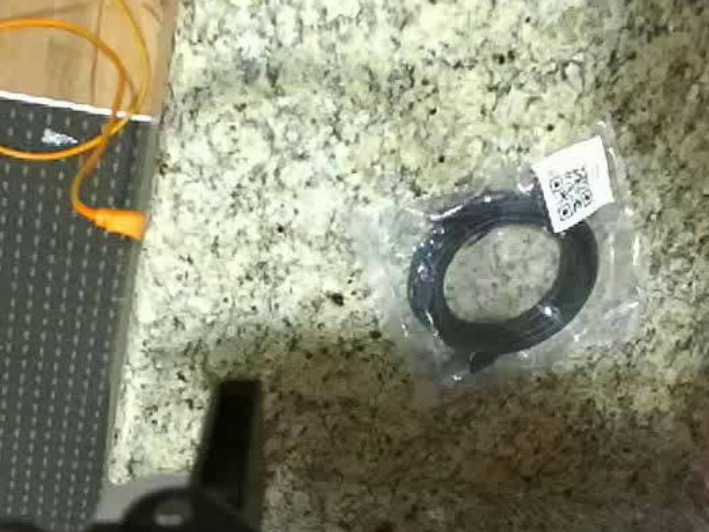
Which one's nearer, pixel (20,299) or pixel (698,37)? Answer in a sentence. Comparing pixel (20,299) with pixel (698,37), the nearer to the camera is pixel (698,37).
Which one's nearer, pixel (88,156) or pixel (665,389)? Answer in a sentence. Comparing pixel (88,156) with pixel (665,389), the nearer to the camera is pixel (665,389).
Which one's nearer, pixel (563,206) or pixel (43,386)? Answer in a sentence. Comparing pixel (563,206) with pixel (43,386), the nearer to the camera is pixel (563,206).
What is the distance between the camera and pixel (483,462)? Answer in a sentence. Along the camera's viewing axis, pixel (483,462) is 30.5 inches out.
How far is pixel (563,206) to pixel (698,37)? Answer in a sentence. A string stretched from pixel (563,206) to pixel (698,37) would measure 5.4 inches.
